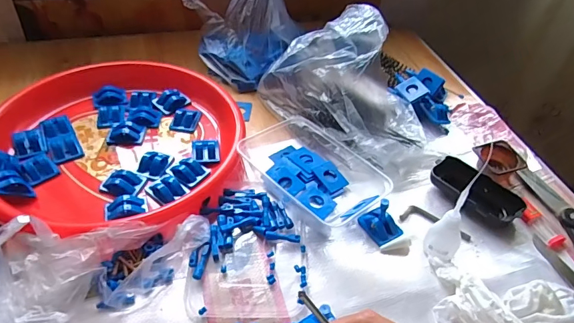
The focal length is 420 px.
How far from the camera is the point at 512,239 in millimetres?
472

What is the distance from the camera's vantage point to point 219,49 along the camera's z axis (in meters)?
0.662

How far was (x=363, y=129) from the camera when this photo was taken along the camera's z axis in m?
0.529

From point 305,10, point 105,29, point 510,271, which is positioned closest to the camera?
point 510,271

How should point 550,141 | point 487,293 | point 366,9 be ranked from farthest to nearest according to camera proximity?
point 550,141
point 366,9
point 487,293

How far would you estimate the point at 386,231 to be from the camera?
458mm

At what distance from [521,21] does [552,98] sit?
0.805 feet

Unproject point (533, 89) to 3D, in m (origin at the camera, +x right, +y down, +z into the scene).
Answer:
(0.688, -0.199, 1.141)

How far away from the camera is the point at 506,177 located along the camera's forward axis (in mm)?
541

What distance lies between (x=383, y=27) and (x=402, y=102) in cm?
11.4

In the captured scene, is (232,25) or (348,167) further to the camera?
(232,25)

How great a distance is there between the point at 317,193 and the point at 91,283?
0.820ft

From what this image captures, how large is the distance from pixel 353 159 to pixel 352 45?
0.152m

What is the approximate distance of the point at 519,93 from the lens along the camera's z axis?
1173mm

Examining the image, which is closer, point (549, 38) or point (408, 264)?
point (408, 264)

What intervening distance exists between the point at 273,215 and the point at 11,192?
280mm

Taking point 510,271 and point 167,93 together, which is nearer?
point 510,271

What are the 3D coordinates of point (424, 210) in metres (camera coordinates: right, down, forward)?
(0.164, 0.059, 0.490)

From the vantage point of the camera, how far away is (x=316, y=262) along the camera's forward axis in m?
0.440

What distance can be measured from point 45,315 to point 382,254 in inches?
12.56

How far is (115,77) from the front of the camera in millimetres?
612

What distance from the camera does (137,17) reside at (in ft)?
2.471

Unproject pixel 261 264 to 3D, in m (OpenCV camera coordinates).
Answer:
(-0.025, 0.106, 0.430)
